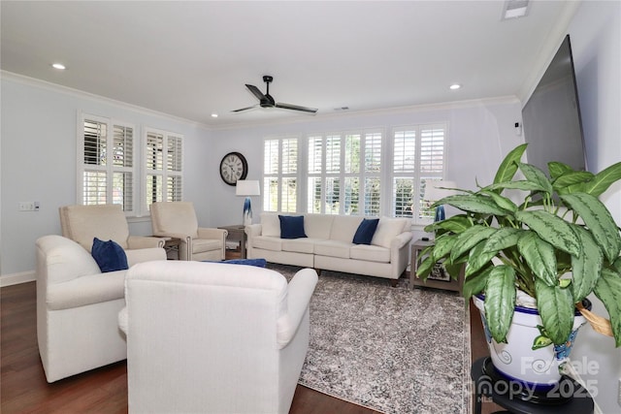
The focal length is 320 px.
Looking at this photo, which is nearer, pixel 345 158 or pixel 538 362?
pixel 538 362

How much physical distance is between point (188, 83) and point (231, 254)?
3215 mm

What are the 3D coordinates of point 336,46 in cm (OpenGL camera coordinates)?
(24, 151, -300)

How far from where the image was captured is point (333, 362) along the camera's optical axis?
2314 mm

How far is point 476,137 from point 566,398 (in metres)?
4.22

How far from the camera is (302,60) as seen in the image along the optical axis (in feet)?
10.9

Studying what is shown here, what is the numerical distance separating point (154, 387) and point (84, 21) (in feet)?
9.45

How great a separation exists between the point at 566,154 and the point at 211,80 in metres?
3.68

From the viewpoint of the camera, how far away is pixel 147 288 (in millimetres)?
1461

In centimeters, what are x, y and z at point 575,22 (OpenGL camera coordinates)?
(187, 130, -225)

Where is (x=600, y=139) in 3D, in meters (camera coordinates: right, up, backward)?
(1.63, 0.38, -1.80)

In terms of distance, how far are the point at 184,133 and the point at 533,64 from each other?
559 centimetres

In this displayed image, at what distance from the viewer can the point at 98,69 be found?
12.0 ft

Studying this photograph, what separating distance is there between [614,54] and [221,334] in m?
2.38

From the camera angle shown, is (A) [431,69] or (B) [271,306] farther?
(A) [431,69]

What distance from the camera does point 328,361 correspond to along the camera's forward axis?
233 cm

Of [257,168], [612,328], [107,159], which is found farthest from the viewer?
[257,168]

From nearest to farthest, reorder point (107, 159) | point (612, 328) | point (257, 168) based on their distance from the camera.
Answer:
point (612, 328) → point (107, 159) → point (257, 168)

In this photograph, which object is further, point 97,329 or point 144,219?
point 144,219

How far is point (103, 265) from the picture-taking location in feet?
7.48

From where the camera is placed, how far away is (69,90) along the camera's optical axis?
14.5 feet

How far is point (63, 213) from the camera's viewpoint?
3861 mm

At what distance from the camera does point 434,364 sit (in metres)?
2.31
